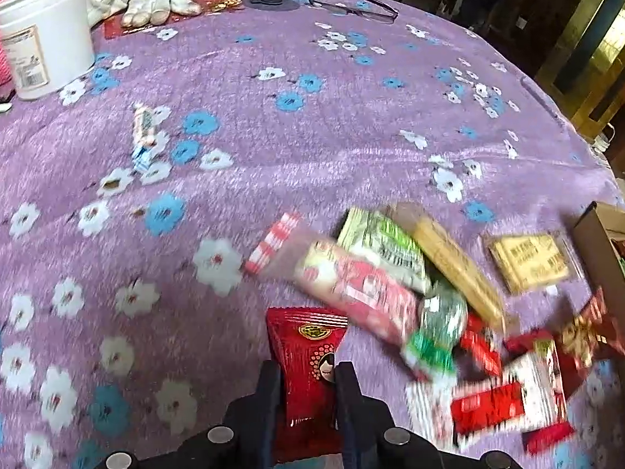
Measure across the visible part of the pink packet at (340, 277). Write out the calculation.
Actual size ≈ 7.5 cm
Opposite edges: (263, 238), (416, 316)
Size in pixels = √((416 − 263)² + (316 − 238)²) = 172 px
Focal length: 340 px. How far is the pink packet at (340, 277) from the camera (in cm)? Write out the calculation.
Distance = focal length × actual size / size in pixels = 340 × 7.5 / 172 = 14.8 cm
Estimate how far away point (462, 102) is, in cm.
28.0
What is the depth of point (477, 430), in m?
0.12
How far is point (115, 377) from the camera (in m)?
0.12
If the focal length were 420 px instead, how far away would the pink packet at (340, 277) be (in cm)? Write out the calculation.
Distance = focal length × actual size / size in pixels = 420 × 7.5 / 172 = 18.3 cm
